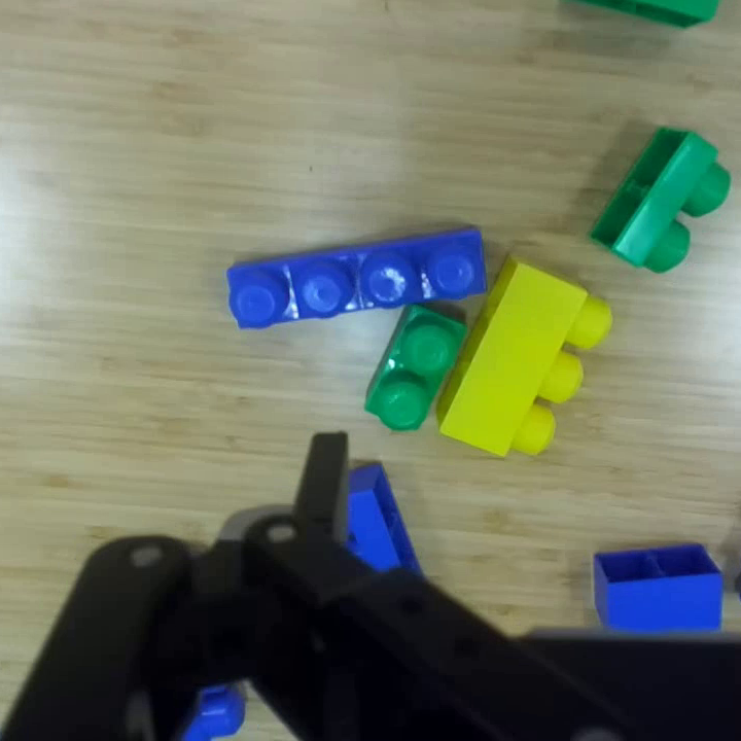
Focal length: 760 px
Prompt: Which side of the image has the yellow brick near (516,366) in it, left or right?
Response: Right.

Prompt: Suppose an object were set at the exact midpoint of the small blue block near (323,284) and the yellow brick near (516,366). Would it show up right of the small blue block near (323,284) in the image?
Response: Yes.

